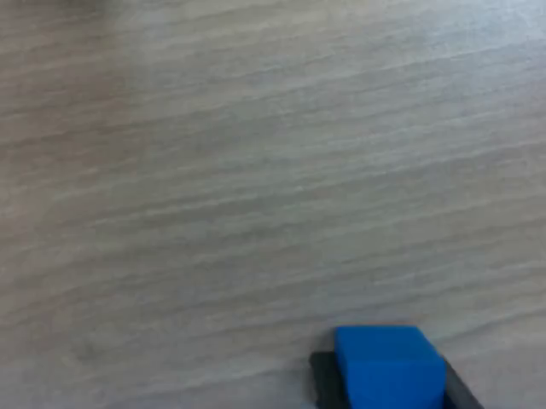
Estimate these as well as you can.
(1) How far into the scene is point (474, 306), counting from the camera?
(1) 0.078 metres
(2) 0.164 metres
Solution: 2
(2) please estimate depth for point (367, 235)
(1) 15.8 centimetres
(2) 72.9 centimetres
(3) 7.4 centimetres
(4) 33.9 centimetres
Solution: 1
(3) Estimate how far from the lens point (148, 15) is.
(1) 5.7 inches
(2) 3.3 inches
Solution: 1
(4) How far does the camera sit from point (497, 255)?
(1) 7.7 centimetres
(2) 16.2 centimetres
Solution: 2
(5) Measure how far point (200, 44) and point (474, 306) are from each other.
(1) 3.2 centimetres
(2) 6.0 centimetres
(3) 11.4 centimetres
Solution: 3
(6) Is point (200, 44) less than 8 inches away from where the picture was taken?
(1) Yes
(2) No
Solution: 1
